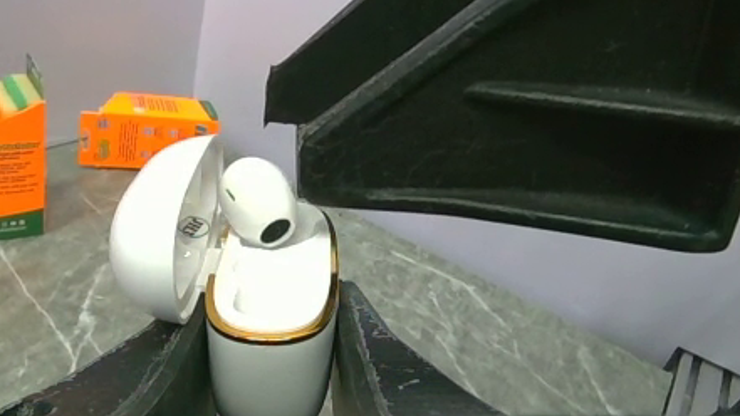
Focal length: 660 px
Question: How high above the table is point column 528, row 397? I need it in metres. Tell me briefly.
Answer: It's 0.000m up.

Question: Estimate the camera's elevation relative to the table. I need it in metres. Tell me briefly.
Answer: The camera is at 0.376m.

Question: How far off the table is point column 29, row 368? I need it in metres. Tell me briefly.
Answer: Its height is 0.000m.

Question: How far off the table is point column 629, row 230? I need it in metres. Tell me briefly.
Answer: Its height is 0.328m.

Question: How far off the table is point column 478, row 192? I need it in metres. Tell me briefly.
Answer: It's 0.326m up.

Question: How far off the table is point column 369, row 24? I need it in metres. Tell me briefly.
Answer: It's 0.339m up.

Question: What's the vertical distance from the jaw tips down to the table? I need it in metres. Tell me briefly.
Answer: The tips are 0.289m up.

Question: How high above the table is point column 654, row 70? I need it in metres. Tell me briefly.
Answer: Its height is 0.355m.

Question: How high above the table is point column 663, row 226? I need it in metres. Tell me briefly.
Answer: It's 0.330m up.

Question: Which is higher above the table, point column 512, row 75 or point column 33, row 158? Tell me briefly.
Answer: Point column 512, row 75 is higher.

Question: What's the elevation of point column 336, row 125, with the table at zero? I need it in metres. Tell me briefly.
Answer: It's 0.334m up.

